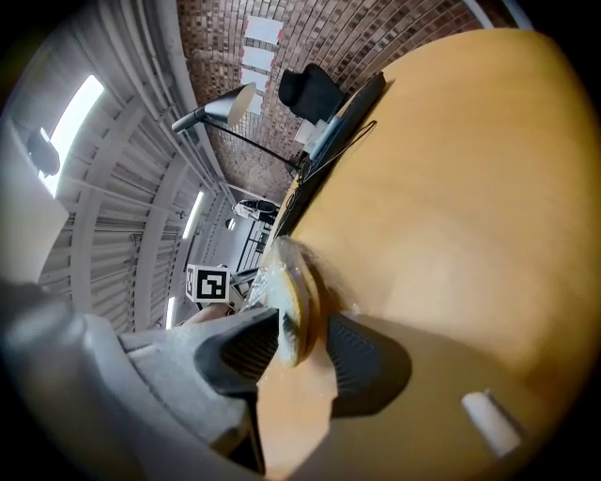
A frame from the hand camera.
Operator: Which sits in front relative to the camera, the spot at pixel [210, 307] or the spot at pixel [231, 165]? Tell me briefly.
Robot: Going with the spot at pixel [210, 307].
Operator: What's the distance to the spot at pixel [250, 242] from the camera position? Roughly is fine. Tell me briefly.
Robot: Roughly 443cm.
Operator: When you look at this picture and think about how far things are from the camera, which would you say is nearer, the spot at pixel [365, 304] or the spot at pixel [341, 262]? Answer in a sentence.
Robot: Pretty sure it's the spot at pixel [365, 304].
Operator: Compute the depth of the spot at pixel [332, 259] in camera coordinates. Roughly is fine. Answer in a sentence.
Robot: It's 15cm away.
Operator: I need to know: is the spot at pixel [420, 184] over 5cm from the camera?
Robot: Yes.
